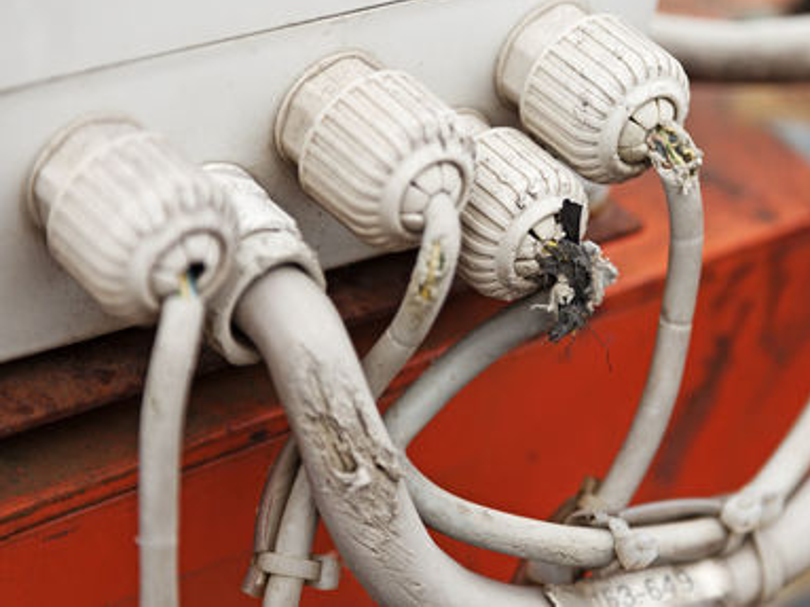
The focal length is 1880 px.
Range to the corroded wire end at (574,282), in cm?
42.3
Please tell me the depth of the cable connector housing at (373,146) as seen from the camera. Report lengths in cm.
41.1
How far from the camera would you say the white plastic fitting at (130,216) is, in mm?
383
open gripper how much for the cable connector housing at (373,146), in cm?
3.4
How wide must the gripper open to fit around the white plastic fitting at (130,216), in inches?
1.3
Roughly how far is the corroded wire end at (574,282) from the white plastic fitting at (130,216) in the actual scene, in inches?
4.0
